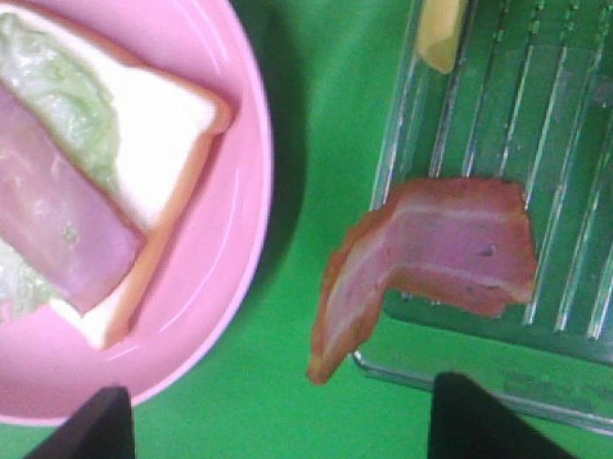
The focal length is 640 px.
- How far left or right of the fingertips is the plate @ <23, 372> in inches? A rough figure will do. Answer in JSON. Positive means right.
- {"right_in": -4}
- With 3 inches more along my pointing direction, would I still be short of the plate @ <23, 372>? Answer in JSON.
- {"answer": true}
